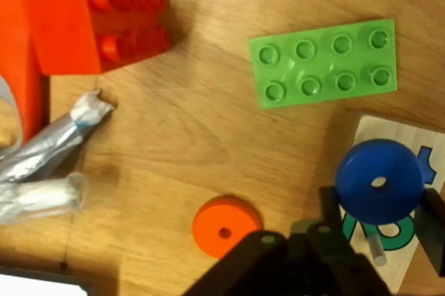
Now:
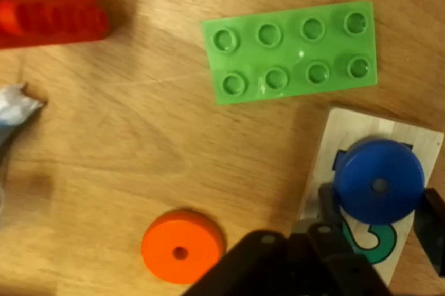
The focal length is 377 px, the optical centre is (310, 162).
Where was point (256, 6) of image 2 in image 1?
[294, 23]
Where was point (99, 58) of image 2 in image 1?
[160, 68]
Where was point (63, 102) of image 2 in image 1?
[130, 105]
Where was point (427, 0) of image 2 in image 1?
[443, 15]
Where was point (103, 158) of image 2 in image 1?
[162, 152]
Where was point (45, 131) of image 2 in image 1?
[114, 129]
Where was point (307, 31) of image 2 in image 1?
[337, 46]
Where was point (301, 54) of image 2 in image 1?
[332, 66]
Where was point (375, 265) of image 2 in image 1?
[393, 247]
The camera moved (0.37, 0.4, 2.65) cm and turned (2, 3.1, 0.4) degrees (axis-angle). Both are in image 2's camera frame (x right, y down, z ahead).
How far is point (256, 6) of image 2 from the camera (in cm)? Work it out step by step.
In image 1: (294, 23)
Lens distortion: small
Corrected for the turn = (294, 23) rotated by (-2, -3.1, -0.4) degrees = (273, 37)
Parallax in y = 37 − 6 = 31 px
Pixels from centre = 37 − 162 = -125 px
Depth = (focal length × move down − pixels from centre × move ahead) ÷ parallax = (377 × 0.4 − (-125) × 2.65) ÷ 31 = (150.8 − (-331.25)) ÷ 31 = 482.05 ÷ 31 = 15.6 cm
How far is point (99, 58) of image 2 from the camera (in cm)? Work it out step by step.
In image 1: (160, 68)
Lens distortion: small
Corrected for the turn = (160, 68) rotated by (-2, -3.1, -0.4) degrees = (137, 81)
Parallax in x = 137 − 99 = 38 px
Pixels from centre = 137 − 310 = -173 px
Depth = (focal length × move right − pixels from centre × move ahead) ÷ parallax = (377 × 0.37 − (-173) × 2.65) ÷ 38 = (139.49 − (-458.45)) ÷ 38 = 597.94 ÷ 38 = 15.7 cm
